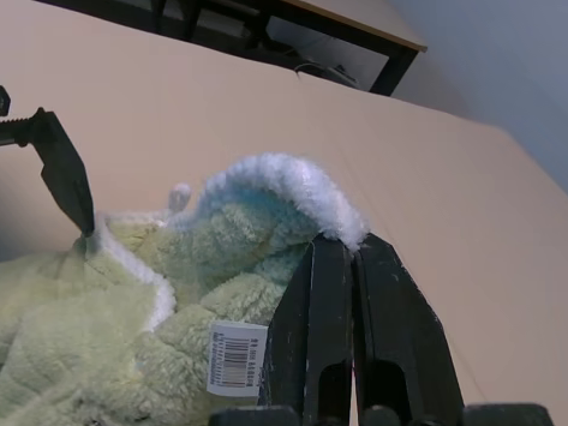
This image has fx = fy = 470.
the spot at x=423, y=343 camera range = 8 cm
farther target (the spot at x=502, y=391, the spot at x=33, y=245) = The spot at x=502, y=391
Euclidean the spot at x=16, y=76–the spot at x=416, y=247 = 47 cm
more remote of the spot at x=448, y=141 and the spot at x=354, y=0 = The spot at x=354, y=0
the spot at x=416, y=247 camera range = 57 cm
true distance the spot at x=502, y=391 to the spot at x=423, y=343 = 44 cm
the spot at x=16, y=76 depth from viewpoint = 47 cm
